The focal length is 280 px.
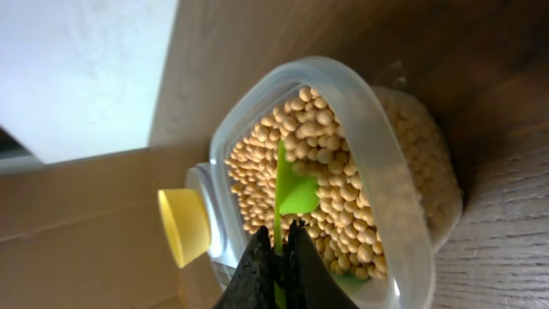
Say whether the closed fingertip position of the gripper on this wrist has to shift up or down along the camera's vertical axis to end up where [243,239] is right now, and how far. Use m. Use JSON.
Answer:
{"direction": "down", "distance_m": 0.031}

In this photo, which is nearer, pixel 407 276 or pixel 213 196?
pixel 407 276

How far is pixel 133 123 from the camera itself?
2.885ft

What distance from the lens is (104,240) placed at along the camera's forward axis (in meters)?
1.016

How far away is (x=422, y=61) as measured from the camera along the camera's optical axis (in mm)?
139

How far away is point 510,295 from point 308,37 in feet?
0.622

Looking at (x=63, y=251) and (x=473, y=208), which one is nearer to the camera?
(x=473, y=208)

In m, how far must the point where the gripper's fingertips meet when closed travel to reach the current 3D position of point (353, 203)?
0.052

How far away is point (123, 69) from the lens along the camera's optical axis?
1.936 ft

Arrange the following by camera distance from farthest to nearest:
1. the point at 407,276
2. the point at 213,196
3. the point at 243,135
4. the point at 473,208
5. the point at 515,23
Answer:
1. the point at 213,196
2. the point at 243,135
3. the point at 473,208
4. the point at 515,23
5. the point at 407,276

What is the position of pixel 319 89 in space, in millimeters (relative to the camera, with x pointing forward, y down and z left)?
(102, -23, -17)

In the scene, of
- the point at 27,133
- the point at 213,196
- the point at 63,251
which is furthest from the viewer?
the point at 63,251

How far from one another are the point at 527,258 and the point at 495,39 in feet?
0.306

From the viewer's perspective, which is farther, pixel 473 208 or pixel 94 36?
pixel 94 36

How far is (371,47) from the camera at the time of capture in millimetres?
163

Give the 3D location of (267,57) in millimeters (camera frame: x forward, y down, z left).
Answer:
(258, -88, 4)

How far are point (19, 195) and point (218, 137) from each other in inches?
44.28

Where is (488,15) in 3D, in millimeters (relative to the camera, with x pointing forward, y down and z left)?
(113, -57, -89)

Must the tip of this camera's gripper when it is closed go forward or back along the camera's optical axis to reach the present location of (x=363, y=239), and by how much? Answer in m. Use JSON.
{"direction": "forward", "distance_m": 0.033}

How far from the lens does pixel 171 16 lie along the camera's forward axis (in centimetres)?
48.1

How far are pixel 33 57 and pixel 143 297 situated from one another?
89.6 cm

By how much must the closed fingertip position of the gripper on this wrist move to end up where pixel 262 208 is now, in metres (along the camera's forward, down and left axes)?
(0.101, 0.004, 0.007)

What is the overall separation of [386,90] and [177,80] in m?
0.477

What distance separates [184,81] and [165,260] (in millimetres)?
851

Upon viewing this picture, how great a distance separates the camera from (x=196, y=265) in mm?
717

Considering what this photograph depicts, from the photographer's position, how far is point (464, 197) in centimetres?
13.4

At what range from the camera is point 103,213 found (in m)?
1.035
